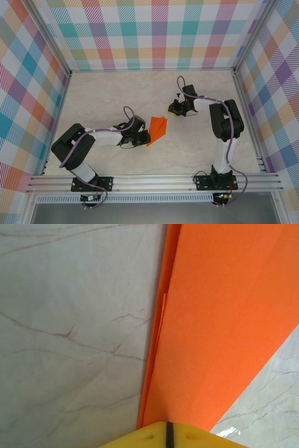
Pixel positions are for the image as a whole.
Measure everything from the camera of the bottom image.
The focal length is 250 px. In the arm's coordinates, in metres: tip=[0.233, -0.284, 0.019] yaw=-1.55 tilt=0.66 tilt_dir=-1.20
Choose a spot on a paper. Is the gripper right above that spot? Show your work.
Paper: pixel (236, 301)
Spot straight below the gripper: (165, 431)
Error right in the image ≈ 0.033 m
Error up in the image ≈ 0.047 m
Image right, in the arm's axes = (cos(yaw), sin(yaw)) = (cos(-1.55), sin(-1.55)) = (0.021, -1.000)
Image up, in the arm's axes = (-sin(yaw), cos(yaw)) = (1.000, 0.021)
Move = error right × image right + error up × image up = 0.033 × (0.021, -1.000) + 0.047 × (1.000, 0.021) = (0.048, -0.032) m
Goal = tip + move = (0.233, -0.284) + (0.048, -0.032) = (0.281, -0.316) m
Length of the move = √(0.048² + (-0.032)²) = 0.058 m
Lined up (within 0.02 m)? 0.058 ≥ 0.02, so no
